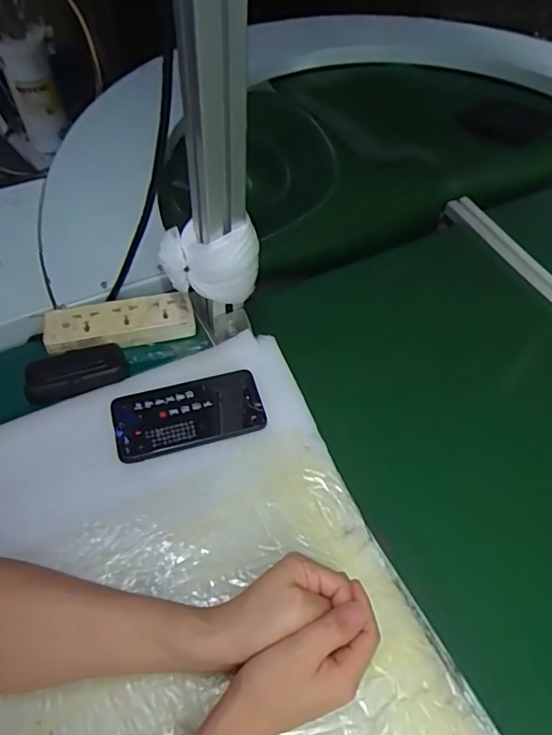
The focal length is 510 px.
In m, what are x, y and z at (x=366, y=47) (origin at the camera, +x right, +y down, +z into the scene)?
(0.198, -0.701, 1.125)

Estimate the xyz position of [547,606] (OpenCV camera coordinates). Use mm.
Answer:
(371, 326, 703)

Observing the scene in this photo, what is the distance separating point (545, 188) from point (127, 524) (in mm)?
848

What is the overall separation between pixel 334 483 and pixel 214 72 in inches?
15.42

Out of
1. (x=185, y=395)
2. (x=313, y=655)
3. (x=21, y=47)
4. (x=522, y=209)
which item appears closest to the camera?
(x=313, y=655)

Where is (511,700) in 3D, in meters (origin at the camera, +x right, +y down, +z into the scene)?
(0.308, 0.435, 0.673)

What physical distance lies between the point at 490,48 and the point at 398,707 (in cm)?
129.0

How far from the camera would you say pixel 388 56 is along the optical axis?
113.0 cm

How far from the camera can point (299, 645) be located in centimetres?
36.3

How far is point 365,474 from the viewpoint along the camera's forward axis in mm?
819

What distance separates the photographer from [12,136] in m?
2.297

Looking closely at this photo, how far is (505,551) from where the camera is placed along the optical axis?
2.445 ft

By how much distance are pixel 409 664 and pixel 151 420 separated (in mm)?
333

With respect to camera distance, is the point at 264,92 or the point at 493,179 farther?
the point at 264,92

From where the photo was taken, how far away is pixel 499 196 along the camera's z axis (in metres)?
0.851

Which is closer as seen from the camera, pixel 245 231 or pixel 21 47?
pixel 245 231

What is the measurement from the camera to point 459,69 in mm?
1107

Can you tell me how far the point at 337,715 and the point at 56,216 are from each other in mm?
733

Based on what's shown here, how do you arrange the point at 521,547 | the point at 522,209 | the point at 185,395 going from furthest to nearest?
the point at 522,209, the point at 521,547, the point at 185,395

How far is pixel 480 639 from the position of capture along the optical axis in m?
0.723

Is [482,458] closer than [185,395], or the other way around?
[185,395]

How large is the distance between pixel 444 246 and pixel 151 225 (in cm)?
40.4

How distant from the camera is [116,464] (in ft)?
1.708
